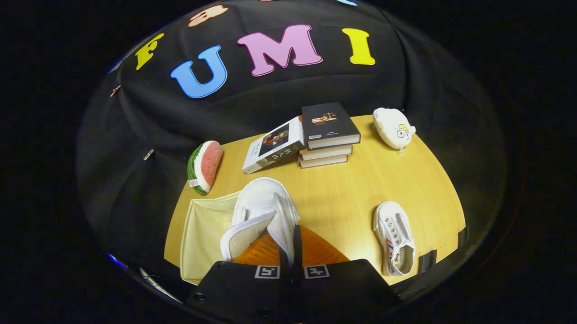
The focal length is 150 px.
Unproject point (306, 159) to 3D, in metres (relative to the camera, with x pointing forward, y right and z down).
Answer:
(0.477, 0.046, -0.033)

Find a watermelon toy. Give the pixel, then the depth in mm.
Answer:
(205, 167), 531 mm

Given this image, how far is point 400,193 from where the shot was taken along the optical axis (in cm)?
33.8

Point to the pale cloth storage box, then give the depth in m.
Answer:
(203,234), 0.291 m

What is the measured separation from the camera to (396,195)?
0.34 metres

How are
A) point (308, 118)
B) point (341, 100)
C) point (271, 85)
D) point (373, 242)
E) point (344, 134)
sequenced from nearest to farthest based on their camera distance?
point (373, 242), point (344, 134), point (308, 118), point (271, 85), point (341, 100)

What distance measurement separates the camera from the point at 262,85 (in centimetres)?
59.2

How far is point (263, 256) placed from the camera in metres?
0.08

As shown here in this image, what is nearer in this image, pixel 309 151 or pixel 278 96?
pixel 309 151

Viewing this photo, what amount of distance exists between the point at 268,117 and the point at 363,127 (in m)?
0.47

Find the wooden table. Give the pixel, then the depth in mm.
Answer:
[342,198], 395 mm

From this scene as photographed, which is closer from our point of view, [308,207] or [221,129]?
[308,207]

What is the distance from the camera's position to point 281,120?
2.446ft

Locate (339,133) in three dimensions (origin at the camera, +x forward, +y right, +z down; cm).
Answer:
(41.0, 13.7, -11.5)

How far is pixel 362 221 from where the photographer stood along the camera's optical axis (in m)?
0.33

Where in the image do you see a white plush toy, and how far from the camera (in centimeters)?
(392, 128), 41.1 centimeters

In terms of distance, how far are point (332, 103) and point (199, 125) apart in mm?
700

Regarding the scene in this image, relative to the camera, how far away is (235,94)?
0.60 meters

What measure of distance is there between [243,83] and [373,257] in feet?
2.90

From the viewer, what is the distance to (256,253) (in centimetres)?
8.4

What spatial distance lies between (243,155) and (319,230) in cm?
50.1
